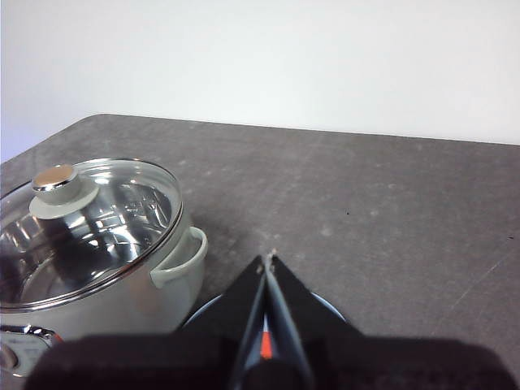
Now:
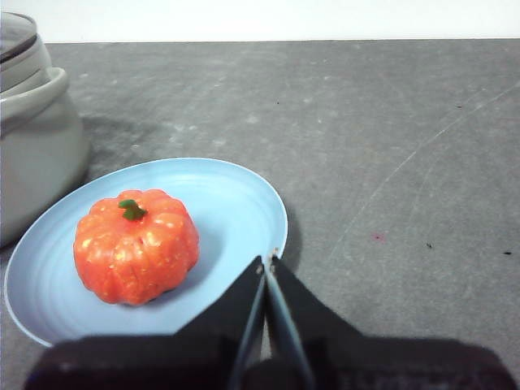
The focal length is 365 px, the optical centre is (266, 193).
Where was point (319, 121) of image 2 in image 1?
[385, 240]
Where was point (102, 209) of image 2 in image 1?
hidden
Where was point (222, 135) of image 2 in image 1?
[302, 247]
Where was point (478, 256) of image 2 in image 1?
out of view
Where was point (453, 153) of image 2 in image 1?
[502, 295]
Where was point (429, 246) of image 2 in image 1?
out of view
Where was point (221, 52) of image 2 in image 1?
[295, 143]
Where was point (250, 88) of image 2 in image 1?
[323, 193]
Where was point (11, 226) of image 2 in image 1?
hidden
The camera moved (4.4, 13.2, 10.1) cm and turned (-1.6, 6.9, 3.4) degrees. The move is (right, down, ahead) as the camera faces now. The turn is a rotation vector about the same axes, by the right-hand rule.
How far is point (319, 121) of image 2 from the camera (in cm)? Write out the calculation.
Same point in image 1: (385, 240)
Lens distortion: small
Without the rotation = (385, 240) rotated by (1.6, -6.9, -3.4) degrees = (340, 223)
Parallax in y = 223 - 121 = 102 px
Pixels from centre = 223 - 193 = 30 px
Depth = (focal length * move down - pixels from centre * move ahead) / parallax = (365 * 13.2 - 30 * 10.1) / 102 = (4818 - 303) / 102 = 4515 / 102 = 44.3 cm
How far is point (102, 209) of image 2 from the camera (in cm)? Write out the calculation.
Same point in image 1: hidden, so can't triangulate
Depth by eye: about 24.3 cm
